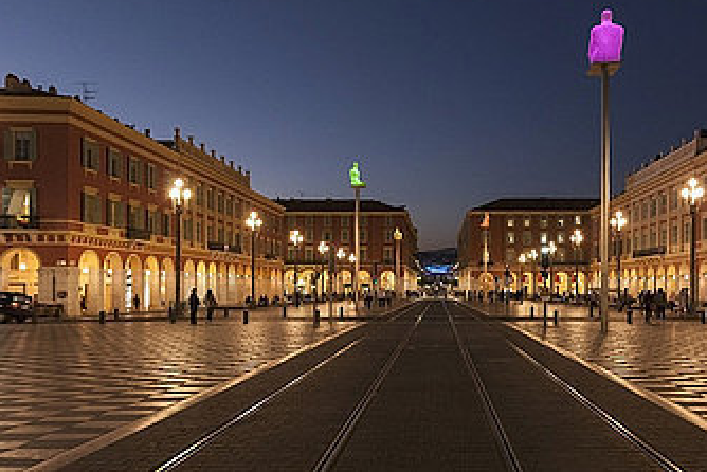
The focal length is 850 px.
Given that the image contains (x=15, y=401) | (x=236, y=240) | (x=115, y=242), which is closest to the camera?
(x=15, y=401)

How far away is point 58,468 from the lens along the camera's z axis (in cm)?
856

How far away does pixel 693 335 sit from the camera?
97.6 ft

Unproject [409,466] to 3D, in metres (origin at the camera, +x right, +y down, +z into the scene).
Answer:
(0.55, 2.25, 8.22)

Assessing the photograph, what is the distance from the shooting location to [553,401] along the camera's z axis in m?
12.9

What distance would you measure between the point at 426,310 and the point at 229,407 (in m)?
54.9

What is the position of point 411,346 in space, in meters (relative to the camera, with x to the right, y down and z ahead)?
(1.77, 3.31, 25.37)

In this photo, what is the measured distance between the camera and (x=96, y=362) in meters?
20.1

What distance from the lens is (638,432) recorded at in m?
9.84

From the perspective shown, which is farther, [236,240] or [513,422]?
[236,240]

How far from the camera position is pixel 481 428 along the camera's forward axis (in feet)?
33.9

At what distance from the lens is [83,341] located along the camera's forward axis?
1084 inches

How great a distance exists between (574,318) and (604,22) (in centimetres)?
1875

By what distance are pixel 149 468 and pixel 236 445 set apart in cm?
133

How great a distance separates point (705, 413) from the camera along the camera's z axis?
11299 millimetres

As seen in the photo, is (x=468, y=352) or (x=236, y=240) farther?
(x=236, y=240)

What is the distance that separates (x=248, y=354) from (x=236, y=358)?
4.36ft

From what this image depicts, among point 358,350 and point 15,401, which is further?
point 358,350

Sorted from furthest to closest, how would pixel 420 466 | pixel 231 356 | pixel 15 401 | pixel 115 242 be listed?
pixel 115 242
pixel 231 356
pixel 15 401
pixel 420 466

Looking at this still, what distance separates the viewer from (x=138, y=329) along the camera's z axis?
35.6m

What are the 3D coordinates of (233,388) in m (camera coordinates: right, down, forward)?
(-2.05, 2.66, 15.04)

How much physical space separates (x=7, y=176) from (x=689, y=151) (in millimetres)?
49695

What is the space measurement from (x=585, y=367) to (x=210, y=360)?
8825 mm
